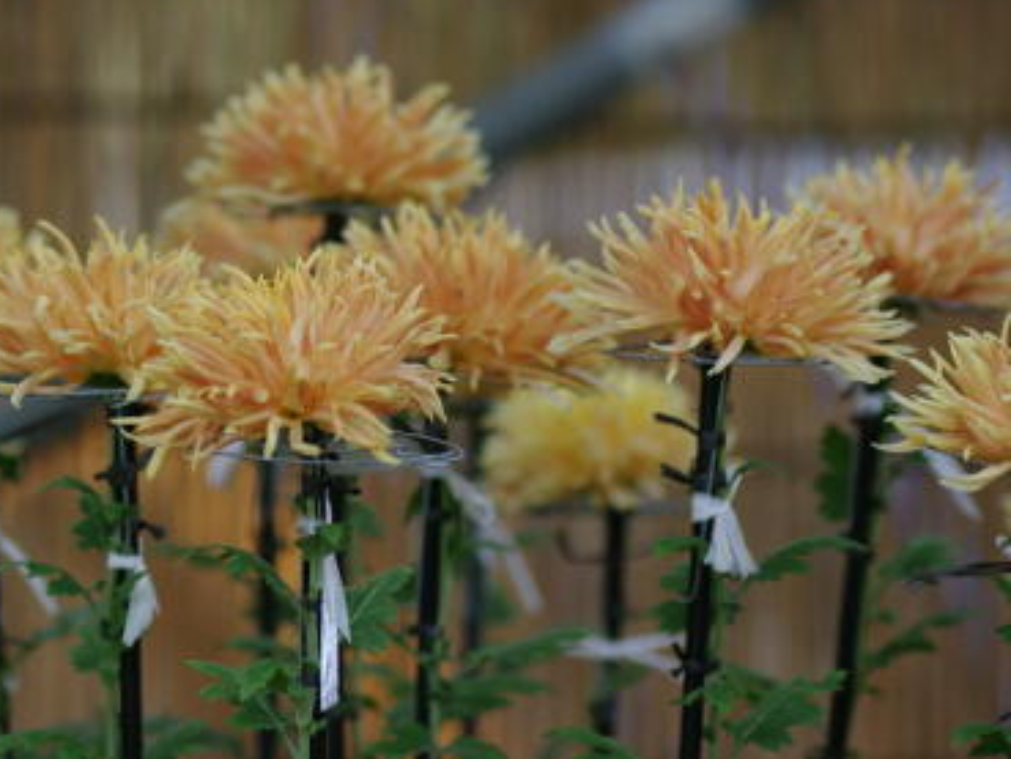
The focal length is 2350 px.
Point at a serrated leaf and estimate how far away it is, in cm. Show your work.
Location: (376, 609)
Edges: (357, 648), (401, 568)
Size in pixels = sqrt((401 - 357)^2 + (648 - 568)^2) = 91 px
Real size ≈ 4.4 cm
Depth = focal length * real size / size in pixels = 2350 * 4.4 / 91 = 113.6 cm
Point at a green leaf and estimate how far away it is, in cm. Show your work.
Location: (782, 713)
Edges: (738, 741), (839, 675)
Size in pixels = sqrt((839 - 738)^2 + (741 - 675)^2) = 121 px
Real size ≈ 6.1 cm
Depth = focal length * real size / size in pixels = 2350 * 6.1 / 121 = 118.5 cm
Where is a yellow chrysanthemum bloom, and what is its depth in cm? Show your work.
Location: (741, 286)
Edges: (573, 264), (908, 324)
Size in pixels = sqrt((908 - 573)^2 + (324 - 264)^2) = 340 px
Real size ≈ 16.3 cm
Depth = focal length * real size / size in pixels = 2350 * 16.3 / 340 = 112.7 cm
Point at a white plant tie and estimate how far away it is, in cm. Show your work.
Location: (330, 615)
Edges: (324, 500), (332, 705)
Size in pixels = sqrt((332 - 324)^2 + (705 - 500)^2) = 205 px
Real size ≈ 9.7 cm
Depth = focal length * real size / size in pixels = 2350 * 9.7 / 205 = 111.2 cm
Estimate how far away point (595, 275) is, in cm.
117.2
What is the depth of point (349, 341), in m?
1.069
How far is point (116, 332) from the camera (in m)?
1.130
